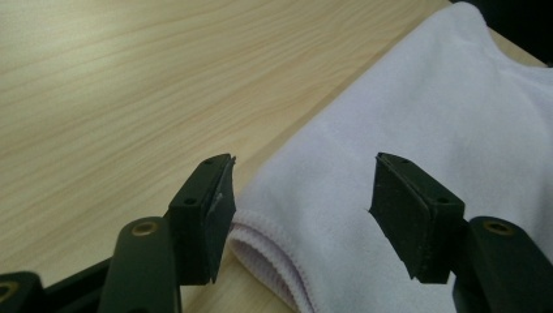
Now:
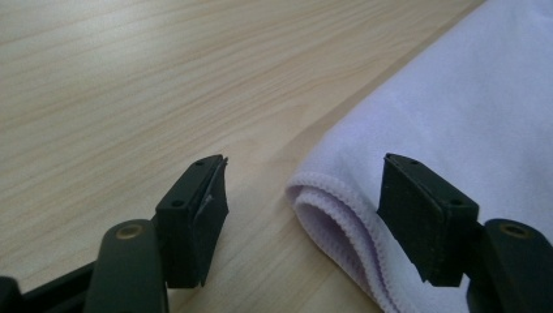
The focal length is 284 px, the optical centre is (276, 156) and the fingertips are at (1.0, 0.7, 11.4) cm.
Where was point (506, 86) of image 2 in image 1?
[434, 106]
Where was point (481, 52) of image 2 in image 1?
[411, 76]
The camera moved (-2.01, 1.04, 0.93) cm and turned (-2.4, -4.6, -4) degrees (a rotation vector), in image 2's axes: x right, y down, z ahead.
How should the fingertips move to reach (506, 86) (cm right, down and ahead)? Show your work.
Match in image 1: (434, 106)
Lens distortion: small
Without the rotation = (434, 106) rotated by (2.4, 4.6, 4) degrees = (471, 103)
Parallax in x = 471 - 506 = -35 px
Pixels from centre = 471 - 276 = 195 px
Depth = (focal length * move right - pixels from centre * move ahead) / parallax = (284 * (-2.01) - 195 * 0.93) / (-35) = (-570.84 - 181.35) / (-35) = -752.19 / (-35) = 21.5 cm
Right of the camera ≈ 17.6 cm
Down from the camera ≈ -5.4 cm
Offset = (right, down, depth) - fingertips = (17.6, -5.4, 21.5) - (1.0, 0.7, 11.4) = (16.6, -6.1, 10.1) cm
Would closing now pinch that exact spot? no
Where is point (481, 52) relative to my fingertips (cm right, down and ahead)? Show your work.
Match in image 1: (411, 76)
Lens distortion: small
Without the rotation = (411, 76) rotated by (2.4, 4.6, 4) degrees = (448, 70)
Parallax in x = 448 - 481 = -33 px
Pixels from centre = 448 - 276 = 172 px
Depth = (focal length * move right - pixels from centre * move ahead) / parallax = (284 * (-2.01) - 172 * 0.93) / (-33) = (-570.84 - 159.96) / (-33) = -730.8 / (-33) = 22.1 cm
Right of the camera ≈ 16.1 cm
Down from the camera ≈ -8.2 cm
Offset = (right, down, depth) - fingertips = (16.1, -8.2, 22.1) - (1.0, 0.7, 11.4) = (15.1, -8.9, 10.7) cm
Would closing now pinch that exact spot? no
